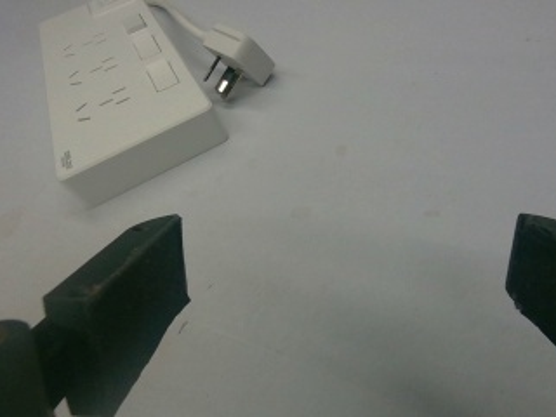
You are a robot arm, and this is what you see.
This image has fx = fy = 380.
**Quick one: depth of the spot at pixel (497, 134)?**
16.9 cm

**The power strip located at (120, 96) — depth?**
22.6 cm

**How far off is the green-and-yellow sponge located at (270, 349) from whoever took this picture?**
I can't see the green-and-yellow sponge here.

